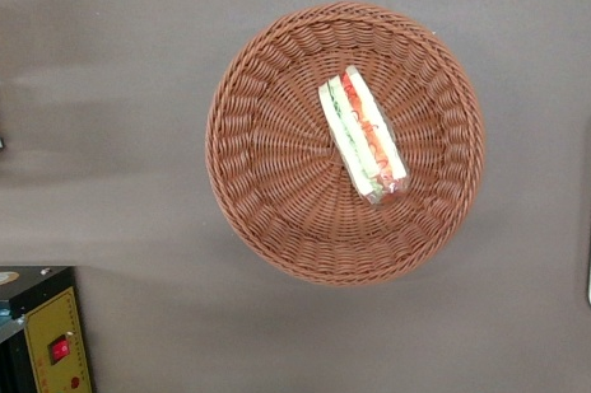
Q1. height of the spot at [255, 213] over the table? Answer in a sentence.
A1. Relative to the table, the height of the spot at [255, 213] is 30 millimetres.

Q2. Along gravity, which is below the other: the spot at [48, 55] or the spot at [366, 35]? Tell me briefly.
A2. The one that's lower is the spot at [48, 55].

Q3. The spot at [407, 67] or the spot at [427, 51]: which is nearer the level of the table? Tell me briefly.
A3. The one that's lower is the spot at [407, 67].

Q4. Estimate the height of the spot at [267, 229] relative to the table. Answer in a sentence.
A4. Measured up from the table, the spot at [267, 229] is at 30 millimetres.

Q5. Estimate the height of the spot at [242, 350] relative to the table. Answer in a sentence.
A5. Measured up from the table, the spot at [242, 350] is at 0 millimetres.

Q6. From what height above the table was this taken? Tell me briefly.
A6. The lens's height over the table is 582 millimetres.

